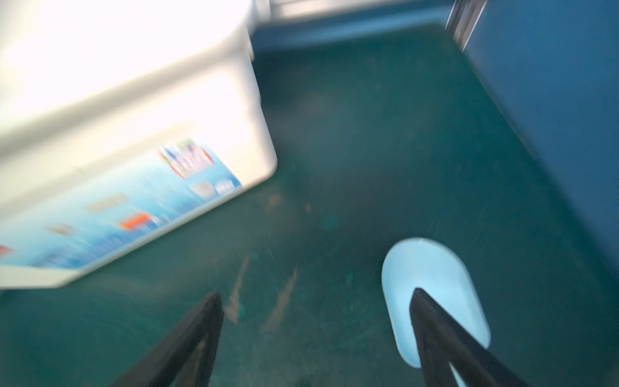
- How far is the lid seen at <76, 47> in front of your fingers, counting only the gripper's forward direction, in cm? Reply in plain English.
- Projected onto the approach axis, the distance from the fingertips to the lid seen at <76, 47> comes to 7.1 cm.
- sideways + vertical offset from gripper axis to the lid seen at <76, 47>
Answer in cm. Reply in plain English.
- The sideways and vertical offset from the gripper's axis to the lid seen at <76, 47> is 12.4 cm left and 9.3 cm up.
